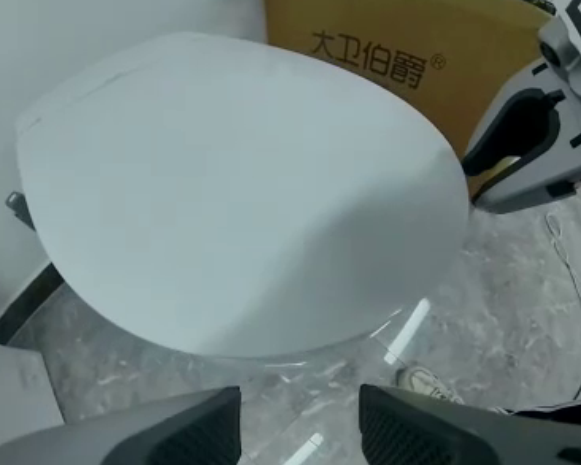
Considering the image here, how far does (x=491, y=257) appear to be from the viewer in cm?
65.7

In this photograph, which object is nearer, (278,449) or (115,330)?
(278,449)

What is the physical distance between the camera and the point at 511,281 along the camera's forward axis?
601 millimetres

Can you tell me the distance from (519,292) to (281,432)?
83.1 cm

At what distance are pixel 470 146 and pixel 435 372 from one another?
1.794 ft

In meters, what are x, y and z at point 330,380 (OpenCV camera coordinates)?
(0.091, 0.332, 0.470)

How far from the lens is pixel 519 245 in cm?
68.5

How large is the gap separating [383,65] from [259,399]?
84.8 centimetres

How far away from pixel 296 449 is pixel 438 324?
18.68 inches

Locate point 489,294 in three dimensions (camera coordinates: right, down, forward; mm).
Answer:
(607, 168, 580)

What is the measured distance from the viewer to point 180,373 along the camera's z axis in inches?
19.19

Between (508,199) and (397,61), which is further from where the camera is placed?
(397,61)

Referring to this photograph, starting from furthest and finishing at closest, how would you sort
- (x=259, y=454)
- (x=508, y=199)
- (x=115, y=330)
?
(x=115, y=330), (x=259, y=454), (x=508, y=199)

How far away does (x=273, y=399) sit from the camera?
1.473ft

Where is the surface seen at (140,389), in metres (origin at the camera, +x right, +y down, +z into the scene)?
(-0.382, 0.376, 0.460)

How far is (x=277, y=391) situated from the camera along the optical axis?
45.9 centimetres

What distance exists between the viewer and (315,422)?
415 millimetres

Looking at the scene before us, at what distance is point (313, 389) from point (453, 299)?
1.520 feet

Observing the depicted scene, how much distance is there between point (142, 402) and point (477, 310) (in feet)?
3.084

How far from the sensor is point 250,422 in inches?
16.43

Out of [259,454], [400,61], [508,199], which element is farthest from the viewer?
[400,61]

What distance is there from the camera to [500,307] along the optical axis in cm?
55.2
